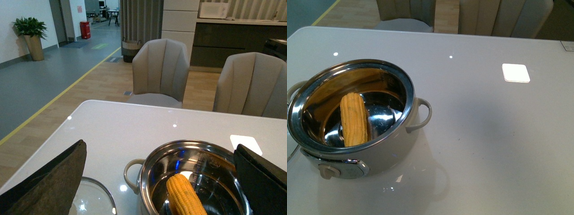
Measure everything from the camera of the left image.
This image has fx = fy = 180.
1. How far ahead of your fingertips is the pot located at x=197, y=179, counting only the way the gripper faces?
8.0 inches
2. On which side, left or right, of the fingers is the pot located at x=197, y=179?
Right
